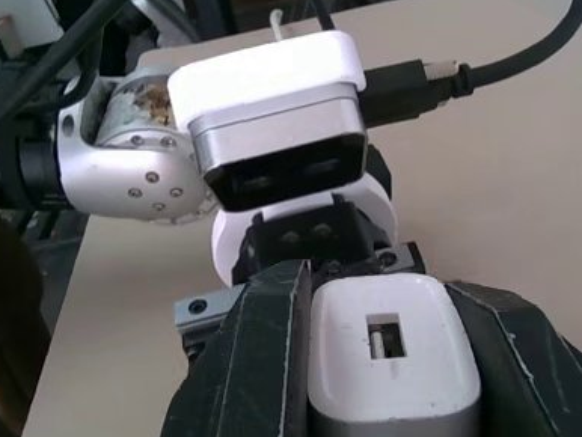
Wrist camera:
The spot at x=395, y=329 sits 8 cm from the camera.
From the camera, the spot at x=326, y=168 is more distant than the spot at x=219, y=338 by 8 cm.
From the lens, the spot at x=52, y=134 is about 25 cm away.
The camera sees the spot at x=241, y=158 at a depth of 14 cm.
